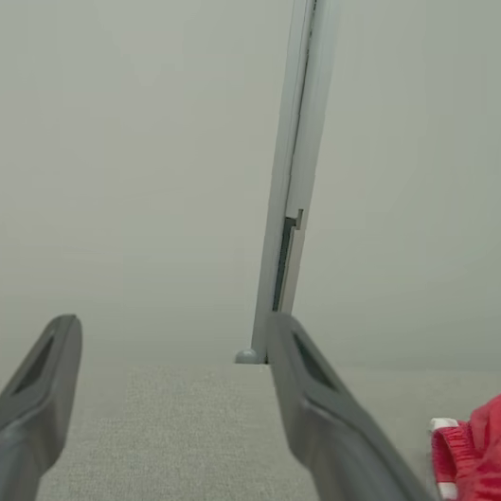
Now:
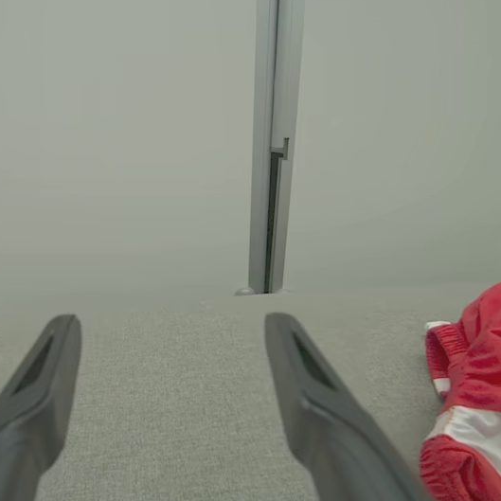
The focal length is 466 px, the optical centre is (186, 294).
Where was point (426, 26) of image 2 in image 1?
[444, 119]
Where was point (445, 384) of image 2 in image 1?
[451, 490]
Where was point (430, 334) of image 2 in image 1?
[437, 434]
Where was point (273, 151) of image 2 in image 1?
[287, 218]
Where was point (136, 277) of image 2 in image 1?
[140, 329]
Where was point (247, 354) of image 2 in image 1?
[250, 435]
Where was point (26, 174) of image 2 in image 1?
[43, 219]
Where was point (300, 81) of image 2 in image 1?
[319, 158]
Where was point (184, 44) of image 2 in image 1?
[210, 112]
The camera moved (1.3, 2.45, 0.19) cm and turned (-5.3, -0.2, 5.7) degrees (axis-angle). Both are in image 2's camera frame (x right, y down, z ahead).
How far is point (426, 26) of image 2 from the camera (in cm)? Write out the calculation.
Same point in image 1: (444, 119)
Lens distortion: too large to triangulate
Depth by eye ≈ 68.3 cm
